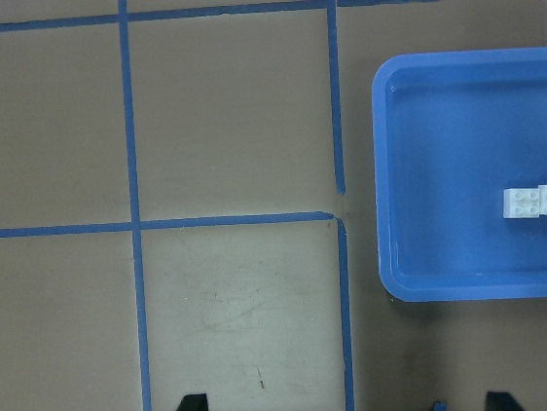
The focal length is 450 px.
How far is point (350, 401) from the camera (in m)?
0.53
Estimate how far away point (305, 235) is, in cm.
52.7
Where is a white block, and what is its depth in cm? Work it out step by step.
Position in the image: (520, 200)
Edges: (504, 203), (538, 203)
Apparent span = 538 - 504 = 34 px
Actual span ~ 3.6 cm
Depth = focal length * actual span / apparent span = 450 * 3.6 / 34 = 47.6 cm
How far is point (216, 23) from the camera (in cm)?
52.3
